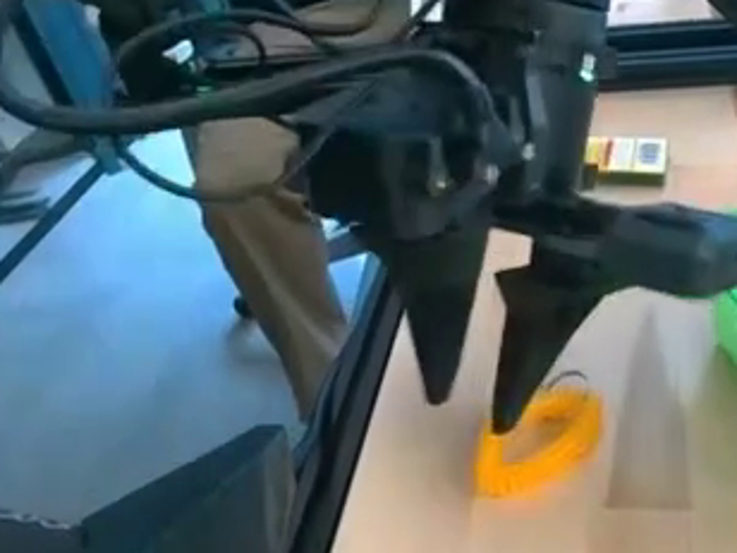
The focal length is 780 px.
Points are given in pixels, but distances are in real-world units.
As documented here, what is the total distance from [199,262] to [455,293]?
6.111 feet

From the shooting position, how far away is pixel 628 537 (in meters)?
0.263

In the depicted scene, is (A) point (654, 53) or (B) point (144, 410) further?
(B) point (144, 410)

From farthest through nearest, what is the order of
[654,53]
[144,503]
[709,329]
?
[654,53] → [709,329] → [144,503]

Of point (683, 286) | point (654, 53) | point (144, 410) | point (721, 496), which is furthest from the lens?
point (144, 410)

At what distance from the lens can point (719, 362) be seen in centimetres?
31.8

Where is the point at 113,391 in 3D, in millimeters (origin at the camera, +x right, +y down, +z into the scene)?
(-540, 251, 1752)

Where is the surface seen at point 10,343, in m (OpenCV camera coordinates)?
(-0.847, 0.165, 1.988)

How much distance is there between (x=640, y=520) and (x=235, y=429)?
1.363 metres

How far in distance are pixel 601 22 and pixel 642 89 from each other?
302mm

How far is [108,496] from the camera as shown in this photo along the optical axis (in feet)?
4.912

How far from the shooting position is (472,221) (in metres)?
0.289

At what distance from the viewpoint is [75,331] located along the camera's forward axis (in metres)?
1.966

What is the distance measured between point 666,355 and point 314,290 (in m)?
0.857

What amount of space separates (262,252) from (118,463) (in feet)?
2.302

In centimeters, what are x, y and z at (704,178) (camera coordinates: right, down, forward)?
(19.6, -5.7, 43.2)

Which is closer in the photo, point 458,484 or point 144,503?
point 144,503

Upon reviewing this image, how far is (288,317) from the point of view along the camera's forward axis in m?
1.166

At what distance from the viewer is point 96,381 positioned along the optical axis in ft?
5.871

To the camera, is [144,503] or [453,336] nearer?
[144,503]

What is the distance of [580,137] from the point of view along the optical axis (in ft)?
0.854

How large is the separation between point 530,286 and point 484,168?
0.175 ft

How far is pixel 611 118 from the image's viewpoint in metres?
0.511
